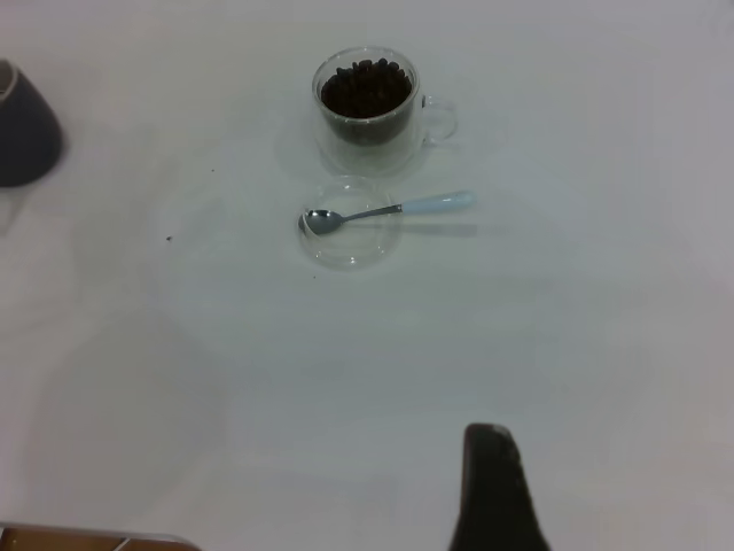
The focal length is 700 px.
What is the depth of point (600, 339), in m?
0.510
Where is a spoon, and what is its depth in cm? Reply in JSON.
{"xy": [322, 220], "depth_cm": 58.1}
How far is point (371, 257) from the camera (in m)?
0.563
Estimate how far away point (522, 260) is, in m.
0.550
